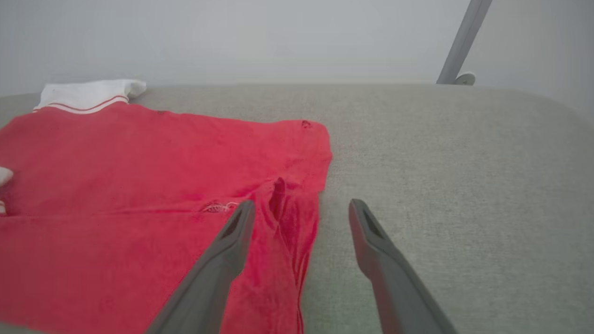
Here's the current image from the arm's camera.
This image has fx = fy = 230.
In this picture, how far from the camera is point column 319, row 271?
Answer:
168 mm, roughly.
distance from camera to the grey pole near column 461, row 40?
Answer:
441 mm from the camera.
How far would I have to move to get from the grey pole near column 461, row 40 to point column 319, row 271 in a straight line?
Answer:
approx 522 mm
I'm trying to tell which is farther from the camera, point column 336, row 169 or point column 401, row 91.
Answer:
Point column 401, row 91 is farther.
